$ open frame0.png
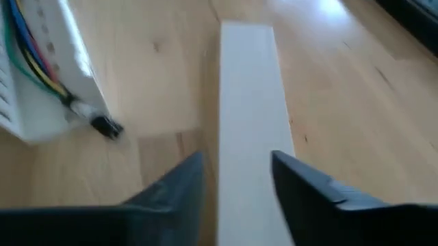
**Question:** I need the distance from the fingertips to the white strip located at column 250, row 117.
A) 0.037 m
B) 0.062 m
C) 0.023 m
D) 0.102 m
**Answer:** B)

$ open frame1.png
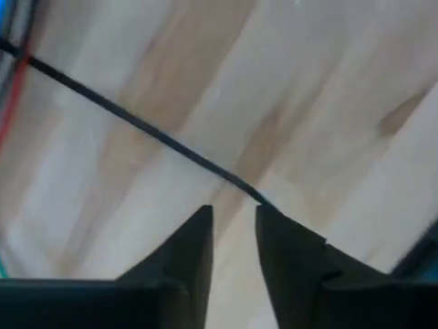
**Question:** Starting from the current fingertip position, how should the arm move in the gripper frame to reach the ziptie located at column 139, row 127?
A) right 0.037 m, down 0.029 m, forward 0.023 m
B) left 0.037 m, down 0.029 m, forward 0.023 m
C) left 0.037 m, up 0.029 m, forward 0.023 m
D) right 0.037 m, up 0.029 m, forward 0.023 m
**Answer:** C)

